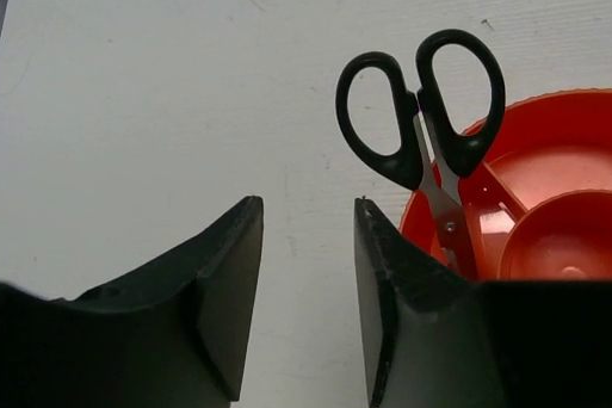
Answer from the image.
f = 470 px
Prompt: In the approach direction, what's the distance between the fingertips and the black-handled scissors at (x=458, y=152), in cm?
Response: 3.6 cm or so.

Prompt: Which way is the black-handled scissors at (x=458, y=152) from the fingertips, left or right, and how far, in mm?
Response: Maybe 58 mm to the right.

